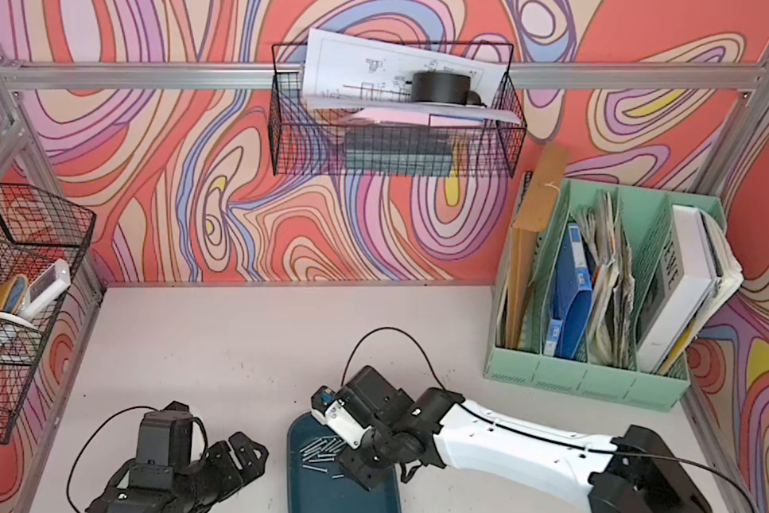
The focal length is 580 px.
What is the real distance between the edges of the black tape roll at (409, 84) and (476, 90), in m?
0.10
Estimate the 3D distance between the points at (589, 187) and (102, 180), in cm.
87.7
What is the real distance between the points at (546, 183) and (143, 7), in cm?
65.7
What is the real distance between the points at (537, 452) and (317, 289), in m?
0.78
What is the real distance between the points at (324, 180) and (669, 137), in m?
0.61
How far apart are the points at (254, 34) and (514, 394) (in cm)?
73.9
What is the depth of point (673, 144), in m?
1.03
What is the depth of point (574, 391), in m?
1.04
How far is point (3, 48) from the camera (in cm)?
88.6
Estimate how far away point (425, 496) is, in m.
0.93
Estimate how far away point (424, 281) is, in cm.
126.1
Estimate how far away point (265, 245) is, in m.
1.20
